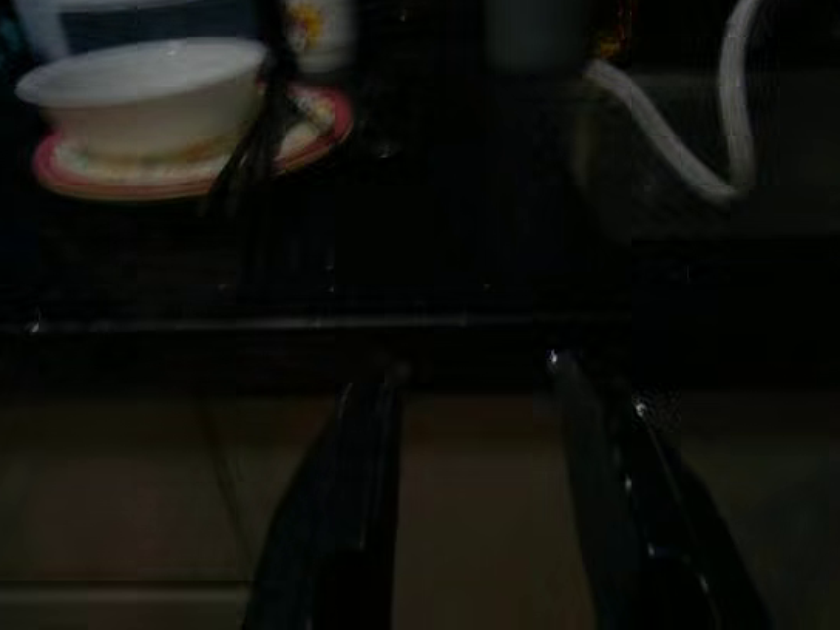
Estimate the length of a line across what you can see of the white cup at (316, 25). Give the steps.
True size ≈ 7.3 cm
Opposite edges: (287, 25), (355, 25)
Size in pixels = 355 - 287 = 68 px
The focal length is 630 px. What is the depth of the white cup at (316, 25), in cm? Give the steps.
Depth = focal length · true size / size in pixels = 630 · 7.3 / 68 = 67.6 cm
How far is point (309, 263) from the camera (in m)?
0.32
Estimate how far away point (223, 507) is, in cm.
37.2
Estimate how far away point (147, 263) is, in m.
0.32
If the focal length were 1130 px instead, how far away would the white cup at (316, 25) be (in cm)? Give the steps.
Depth = focal length · true size / size in pixels = 1130 · 7.3 / 68 = 121.3 cm
